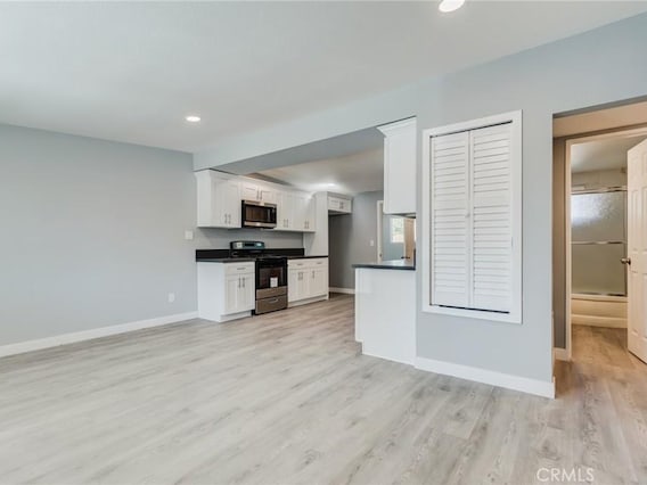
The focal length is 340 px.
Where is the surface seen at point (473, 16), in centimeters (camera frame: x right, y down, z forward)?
(91, -138, 210)

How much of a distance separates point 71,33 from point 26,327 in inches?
128

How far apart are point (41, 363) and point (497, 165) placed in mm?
4525

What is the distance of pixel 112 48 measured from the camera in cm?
229

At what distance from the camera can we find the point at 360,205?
27.4ft

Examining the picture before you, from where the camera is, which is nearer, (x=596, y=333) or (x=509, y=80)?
(x=509, y=80)

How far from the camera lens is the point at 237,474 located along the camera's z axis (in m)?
1.64

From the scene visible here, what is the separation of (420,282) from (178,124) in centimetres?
320

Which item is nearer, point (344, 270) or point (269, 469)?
point (269, 469)

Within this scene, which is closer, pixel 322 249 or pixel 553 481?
pixel 553 481

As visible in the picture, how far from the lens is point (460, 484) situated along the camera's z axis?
1.60m

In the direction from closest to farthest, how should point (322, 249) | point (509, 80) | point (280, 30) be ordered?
point (280, 30) < point (509, 80) < point (322, 249)

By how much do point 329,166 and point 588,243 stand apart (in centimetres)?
430

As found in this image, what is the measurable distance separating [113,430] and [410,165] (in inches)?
118

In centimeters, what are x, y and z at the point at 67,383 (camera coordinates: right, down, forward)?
(-214, 117, 273)

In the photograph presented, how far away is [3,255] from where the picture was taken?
11.6 feet

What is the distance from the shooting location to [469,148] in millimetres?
2786

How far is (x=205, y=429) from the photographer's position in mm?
2042

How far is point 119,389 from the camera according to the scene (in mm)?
2603

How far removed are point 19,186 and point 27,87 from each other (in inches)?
54.6

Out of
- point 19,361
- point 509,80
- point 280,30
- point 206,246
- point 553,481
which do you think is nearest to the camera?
point 553,481

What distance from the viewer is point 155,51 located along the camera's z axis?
236 centimetres

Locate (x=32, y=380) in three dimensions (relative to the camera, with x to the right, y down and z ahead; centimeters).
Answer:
(-249, 118, 279)
